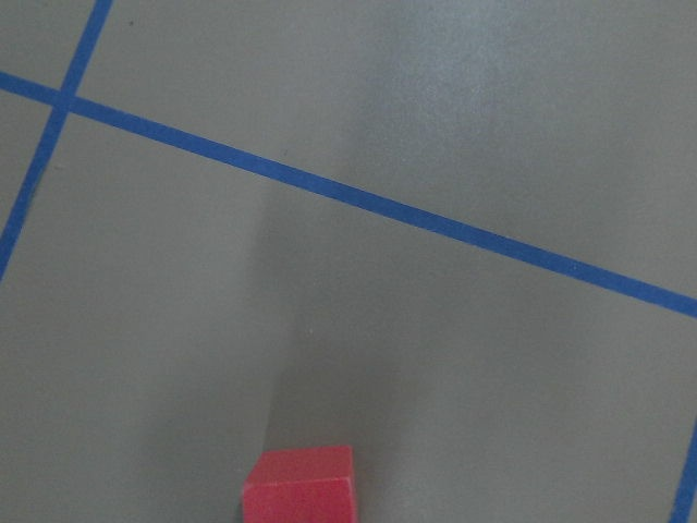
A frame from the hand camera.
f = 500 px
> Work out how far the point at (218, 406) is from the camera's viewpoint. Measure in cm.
26.9 cm.
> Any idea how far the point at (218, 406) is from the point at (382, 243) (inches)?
Straight line: 4.9 in.
